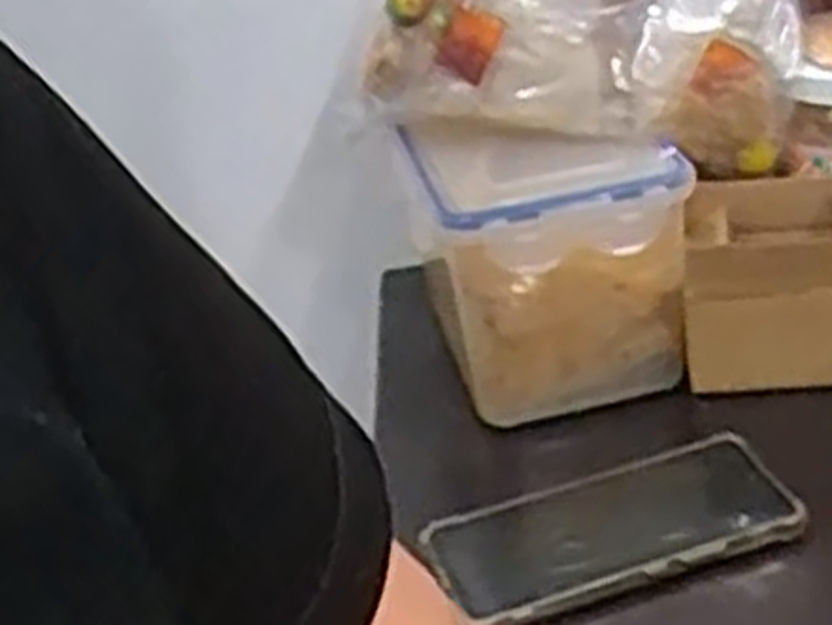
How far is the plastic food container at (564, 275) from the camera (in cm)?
78.2
